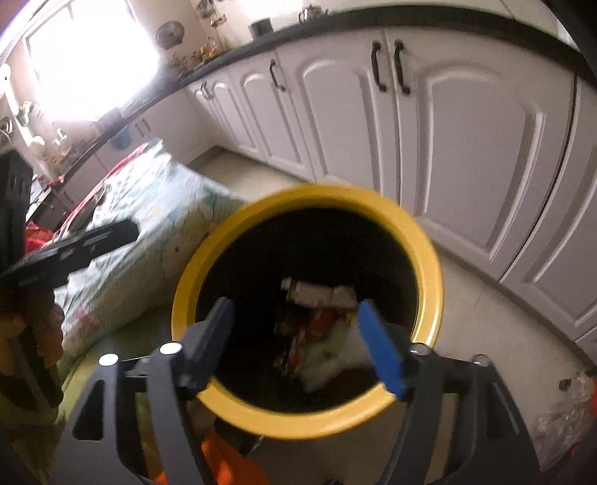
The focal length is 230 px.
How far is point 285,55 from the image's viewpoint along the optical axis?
0.538m

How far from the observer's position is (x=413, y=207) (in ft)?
2.052

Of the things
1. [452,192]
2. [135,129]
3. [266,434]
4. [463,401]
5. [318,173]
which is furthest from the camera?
[135,129]

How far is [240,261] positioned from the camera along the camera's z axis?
0.308 m

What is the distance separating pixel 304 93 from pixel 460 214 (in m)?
0.580

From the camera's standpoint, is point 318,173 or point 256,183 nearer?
point 318,173

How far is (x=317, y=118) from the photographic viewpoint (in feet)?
2.217

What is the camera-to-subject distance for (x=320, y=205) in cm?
28.4

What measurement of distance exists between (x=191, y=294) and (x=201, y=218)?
9.3 cm

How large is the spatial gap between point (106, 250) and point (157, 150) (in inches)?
21.23

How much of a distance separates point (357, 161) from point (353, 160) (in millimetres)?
14

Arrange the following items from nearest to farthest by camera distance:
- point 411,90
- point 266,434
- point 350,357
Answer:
point 266,434, point 350,357, point 411,90

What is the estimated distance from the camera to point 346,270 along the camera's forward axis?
13.86 inches

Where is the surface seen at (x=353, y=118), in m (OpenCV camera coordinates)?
(0.153, -0.348, 0.568)

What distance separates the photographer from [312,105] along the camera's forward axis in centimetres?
64.3

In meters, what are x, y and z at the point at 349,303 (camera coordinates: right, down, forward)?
(0.082, 0.098, 0.356)

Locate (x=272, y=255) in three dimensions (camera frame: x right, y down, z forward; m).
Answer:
(-0.038, 0.018, 0.336)

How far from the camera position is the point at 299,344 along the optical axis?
33.6cm

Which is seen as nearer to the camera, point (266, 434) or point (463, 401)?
point (463, 401)

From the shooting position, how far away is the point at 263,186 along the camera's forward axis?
1240 millimetres

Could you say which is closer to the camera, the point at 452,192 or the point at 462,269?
the point at 452,192

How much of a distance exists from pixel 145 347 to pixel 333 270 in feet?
1.016

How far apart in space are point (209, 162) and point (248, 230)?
1654 millimetres
